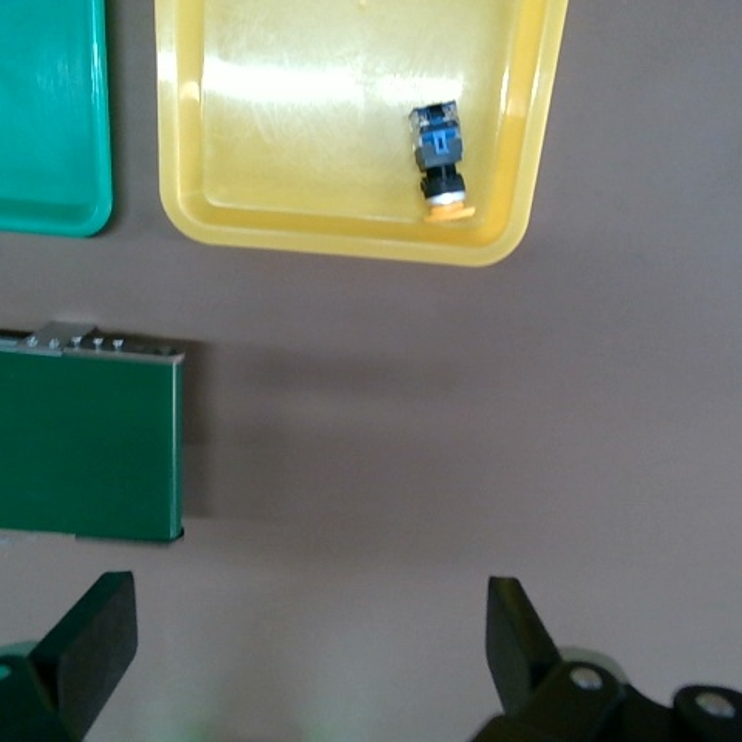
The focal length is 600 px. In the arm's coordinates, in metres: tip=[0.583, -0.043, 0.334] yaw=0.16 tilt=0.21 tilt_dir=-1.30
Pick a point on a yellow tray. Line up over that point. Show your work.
Yellow tray: at (288, 96)
Where the gripper would land: (328, 316)
Offset right in the image ≈ -0.024 m
Offset up in the image ≈ 0.163 m
Image right, in the arm's axes = (cos(yaw), sin(yaw)) = (cos(0.16), sin(0.16)) = (0.987, 0.159)
Image up, in the arm's axes = (-sin(yaw), cos(yaw)) = (-0.159, 0.987)
Move = offset right * image right + offset up * image up = -0.024 * (0.987, 0.159) + 0.163 * (-0.159, 0.987) = (-0.050, 0.157) m
New position = tip + move = (0.583, -0.043) + (-0.050, 0.157) = (0.533, 0.114) m
Length of the move = sqrt((-0.050)^2 + 0.157^2) = 0.165 m
Lined up already (within 0.02 m)? 0.165 >= 0.02, so no
